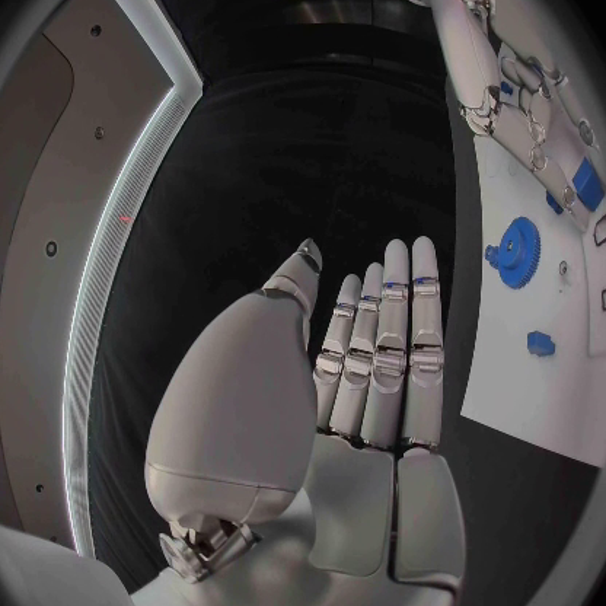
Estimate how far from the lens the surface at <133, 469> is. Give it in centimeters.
approximately 57.5cm
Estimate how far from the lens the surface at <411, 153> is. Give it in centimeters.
approximately 61.0cm
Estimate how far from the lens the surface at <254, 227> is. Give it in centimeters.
approximately 68.4cm
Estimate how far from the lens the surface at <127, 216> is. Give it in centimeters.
approximately 89.6cm
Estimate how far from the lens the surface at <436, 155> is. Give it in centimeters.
approximately 59.8cm
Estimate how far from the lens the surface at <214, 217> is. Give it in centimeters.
approximately 74.0cm
